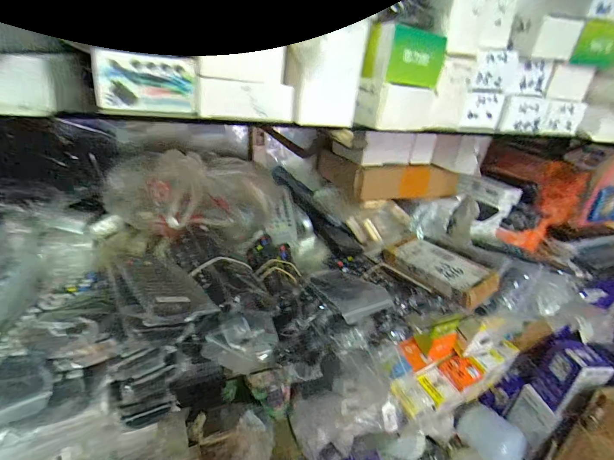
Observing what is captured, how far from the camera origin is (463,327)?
0.658m

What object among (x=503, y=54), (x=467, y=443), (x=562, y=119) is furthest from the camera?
(x=467, y=443)

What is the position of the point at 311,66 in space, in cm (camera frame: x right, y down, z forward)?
(0.4, -14.4, 28.1)

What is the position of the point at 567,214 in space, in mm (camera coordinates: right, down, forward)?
(522, -32, 641)

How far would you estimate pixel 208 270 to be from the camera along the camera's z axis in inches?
13.27

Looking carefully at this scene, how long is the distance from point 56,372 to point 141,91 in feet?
0.768

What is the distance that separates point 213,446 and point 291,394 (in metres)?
0.165

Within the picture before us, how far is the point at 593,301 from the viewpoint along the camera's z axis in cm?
85.4

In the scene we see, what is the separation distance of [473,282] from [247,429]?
433 millimetres

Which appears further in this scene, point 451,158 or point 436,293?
point 451,158

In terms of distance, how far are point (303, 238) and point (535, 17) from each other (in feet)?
1.300

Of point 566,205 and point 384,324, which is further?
point 566,205

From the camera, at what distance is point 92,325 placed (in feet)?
0.854

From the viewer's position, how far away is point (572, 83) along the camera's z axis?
416 millimetres

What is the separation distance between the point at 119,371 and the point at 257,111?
0.252 metres

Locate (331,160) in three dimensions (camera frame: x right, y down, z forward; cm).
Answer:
(4.6, -13.2, 60.1)

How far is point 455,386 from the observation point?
0.657 meters

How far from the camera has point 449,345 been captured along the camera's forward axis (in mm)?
699

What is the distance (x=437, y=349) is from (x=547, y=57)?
546 mm

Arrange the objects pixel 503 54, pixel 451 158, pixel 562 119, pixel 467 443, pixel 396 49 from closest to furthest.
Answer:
pixel 396 49
pixel 503 54
pixel 562 119
pixel 451 158
pixel 467 443

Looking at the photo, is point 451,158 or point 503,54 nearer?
point 503,54

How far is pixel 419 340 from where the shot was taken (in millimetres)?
701

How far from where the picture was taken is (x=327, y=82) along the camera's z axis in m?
0.286
